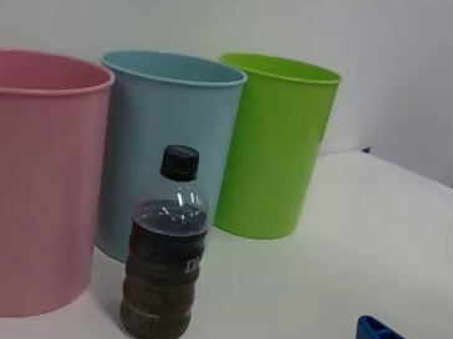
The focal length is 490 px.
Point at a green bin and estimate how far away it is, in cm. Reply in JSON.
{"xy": [281, 122], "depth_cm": 60.0}
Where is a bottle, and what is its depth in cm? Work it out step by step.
Pixel: (167, 237)
Edges: (130, 239), (203, 249)
Size in pixels = √((203 − 130)² + (249 − 239)²) = 74 px
Physical size ≈ 6.4 cm
Distance = focal length × physical size ÷ size in pixels = 490 × 6.4 ÷ 74 = 42.4 cm
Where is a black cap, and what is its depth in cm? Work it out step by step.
Pixel: (176, 163)
Edges: (162, 163), (198, 163)
Size in pixels = 198 − 162 = 36 px
Physical size ≈ 3.0 cm
Distance = focal length × physical size ÷ size in pixels = 490 × 3.0 ÷ 36 = 40.8 cm
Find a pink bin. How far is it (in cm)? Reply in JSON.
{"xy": [18, 163], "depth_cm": 39.8}
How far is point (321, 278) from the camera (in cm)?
59.9
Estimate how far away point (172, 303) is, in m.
0.436
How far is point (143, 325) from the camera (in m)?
0.447
